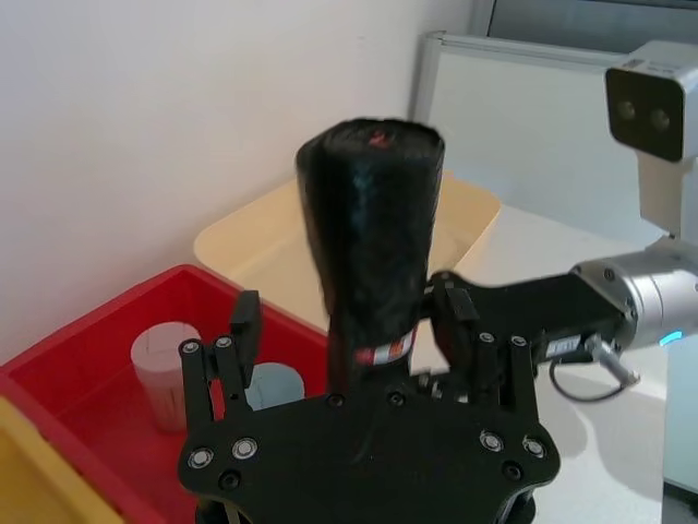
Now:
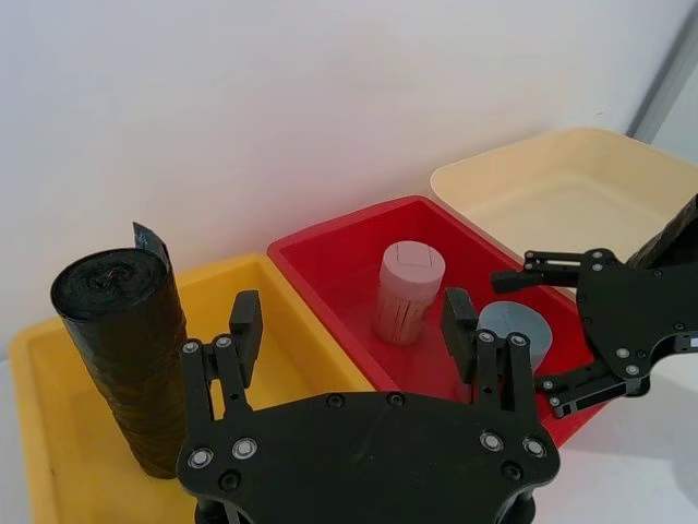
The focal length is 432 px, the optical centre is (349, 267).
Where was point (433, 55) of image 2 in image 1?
[163, 123]
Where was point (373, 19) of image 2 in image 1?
[70, 102]
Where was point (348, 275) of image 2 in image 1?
[125, 367]
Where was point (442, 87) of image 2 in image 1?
[187, 150]
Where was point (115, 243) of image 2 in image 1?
out of view
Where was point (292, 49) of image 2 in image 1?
out of view
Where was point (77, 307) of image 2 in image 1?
out of view
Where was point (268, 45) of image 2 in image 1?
out of view
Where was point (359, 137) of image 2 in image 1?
[102, 219]
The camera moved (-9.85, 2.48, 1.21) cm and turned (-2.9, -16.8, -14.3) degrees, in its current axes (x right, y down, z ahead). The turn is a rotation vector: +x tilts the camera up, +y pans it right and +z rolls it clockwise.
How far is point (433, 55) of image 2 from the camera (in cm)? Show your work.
Match in image 1: (163, 123)
Lens distortion: small
Without the rotation = (163, 123) rotated by (2.9, 16.8, 14.3) degrees = (337, 84)
Shift in x = 337 − 433 = -96 px
Pixels from centre = 337 − 349 = -12 px
Depth = (focal length × move right − pixels from centre × move ahead) / shift = (432 × (-9.85) − (-12) × 1.21) / (-96) = (-4255.2 − (-14.52)) / (-96) = -4240.68 / (-96) = 44.2 cm
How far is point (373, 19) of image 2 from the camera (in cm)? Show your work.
Match in image 1: (70, 102)
Lens distortion: small
Without the rotation = (70, 102) rotated by (2.9, 16.8, 14.3) degrees = (264, 54)
Shift in x = 264 − 373 = -109 px
Pixels from centre = 264 − 349 = -85 px
Depth = (focal length × move right − pixels from centre × move ahead) / shift = (432 × (-9.85) − (-85) × 1.21) / (-109) = (-4255.2 − (-102.85)) / (-109) = -4152.35 / (-109) = 38.1 cm
